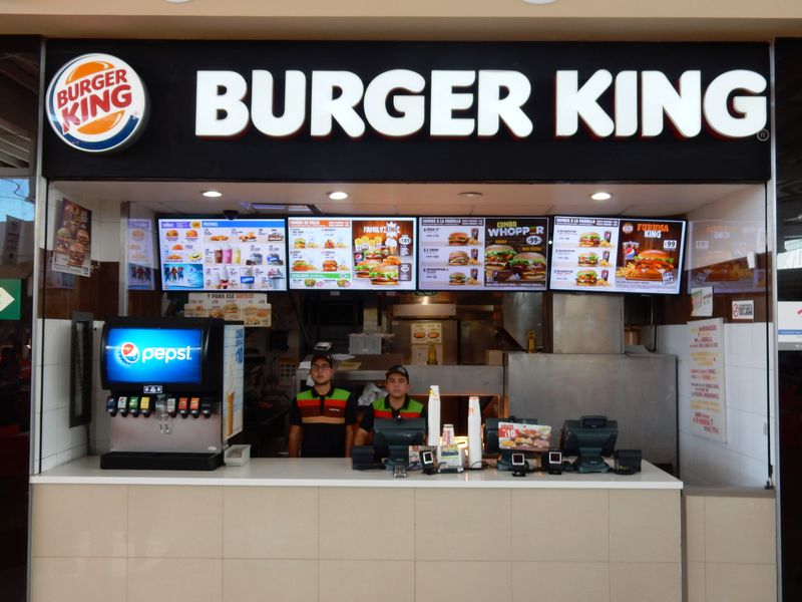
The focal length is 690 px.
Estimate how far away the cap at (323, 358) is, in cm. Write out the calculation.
Opposite edges: (310, 360), (333, 361)
Physical size ≈ 18.1 cm
Size in the image = √((333 − 310)² + (361 − 360)²) = 23 px
Distance from the camera = focal length × physical size ÷ size in the image = 690 × 18.1 ÷ 23 = 543.0 cm
